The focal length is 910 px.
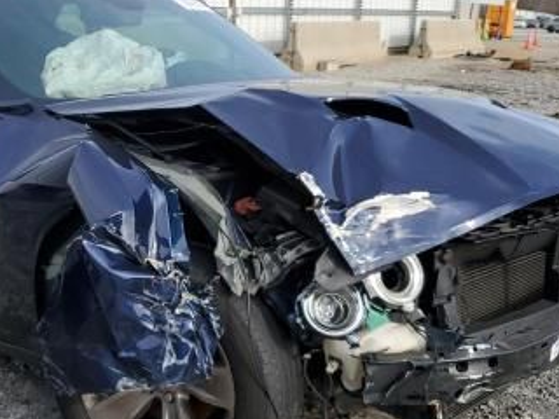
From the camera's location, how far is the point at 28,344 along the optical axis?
293 cm

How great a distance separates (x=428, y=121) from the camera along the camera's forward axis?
111 inches

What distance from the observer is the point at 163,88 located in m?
3.44

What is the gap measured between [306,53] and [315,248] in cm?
1649

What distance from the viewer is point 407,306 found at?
2.53 meters

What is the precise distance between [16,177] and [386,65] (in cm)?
1968

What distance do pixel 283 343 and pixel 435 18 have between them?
27.4 m

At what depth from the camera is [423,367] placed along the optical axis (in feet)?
8.21

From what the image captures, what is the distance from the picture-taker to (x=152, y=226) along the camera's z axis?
2426 millimetres

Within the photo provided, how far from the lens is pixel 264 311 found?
252cm

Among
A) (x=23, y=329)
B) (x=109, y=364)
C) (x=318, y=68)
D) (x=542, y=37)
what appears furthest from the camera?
(x=542, y=37)

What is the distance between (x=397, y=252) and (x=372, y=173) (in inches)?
10.7

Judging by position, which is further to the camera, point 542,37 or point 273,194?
point 542,37

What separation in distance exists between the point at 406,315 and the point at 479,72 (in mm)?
18683

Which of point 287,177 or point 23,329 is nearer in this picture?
point 287,177

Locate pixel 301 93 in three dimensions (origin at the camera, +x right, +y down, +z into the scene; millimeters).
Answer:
(68, -378, 2989)

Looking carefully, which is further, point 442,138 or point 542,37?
point 542,37

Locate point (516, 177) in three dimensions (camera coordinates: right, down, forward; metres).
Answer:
(0.67, -0.09, 2.68)

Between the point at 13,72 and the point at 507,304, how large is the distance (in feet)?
6.10

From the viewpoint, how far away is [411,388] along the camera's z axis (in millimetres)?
2508

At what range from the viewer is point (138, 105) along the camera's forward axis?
2909mm

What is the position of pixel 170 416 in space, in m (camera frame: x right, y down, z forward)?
(-0.33, 0.62, 2.69)

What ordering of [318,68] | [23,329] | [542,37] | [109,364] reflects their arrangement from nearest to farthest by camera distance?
[109,364]
[23,329]
[318,68]
[542,37]
